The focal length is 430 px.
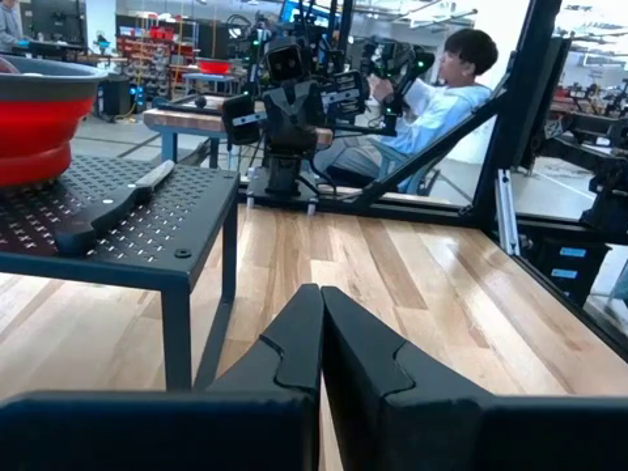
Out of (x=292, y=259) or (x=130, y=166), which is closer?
(x=130, y=166)

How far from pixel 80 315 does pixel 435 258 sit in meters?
0.46

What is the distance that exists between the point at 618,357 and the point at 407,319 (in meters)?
0.22

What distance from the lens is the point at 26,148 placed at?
0.926 feet

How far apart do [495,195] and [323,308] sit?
756mm

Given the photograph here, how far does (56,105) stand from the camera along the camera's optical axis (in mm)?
284

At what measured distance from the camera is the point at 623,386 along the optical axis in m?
0.41

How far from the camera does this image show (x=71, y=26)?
3.89 metres

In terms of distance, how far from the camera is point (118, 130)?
374.9cm

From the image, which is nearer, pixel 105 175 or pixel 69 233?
pixel 69 233

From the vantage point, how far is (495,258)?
65.1 centimetres

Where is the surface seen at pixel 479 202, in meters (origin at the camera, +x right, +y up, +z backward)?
(0.295, 0.060, -0.782)

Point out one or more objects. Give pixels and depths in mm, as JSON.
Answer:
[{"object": "black-handled knife", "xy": [117, 209], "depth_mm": 260}]

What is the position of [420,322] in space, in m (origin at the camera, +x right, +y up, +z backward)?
(0.113, -0.094, -0.464)

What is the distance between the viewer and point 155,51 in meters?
3.87

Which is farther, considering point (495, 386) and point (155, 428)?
point (495, 386)

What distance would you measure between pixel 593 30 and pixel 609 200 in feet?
10.40

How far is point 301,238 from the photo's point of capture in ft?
2.04
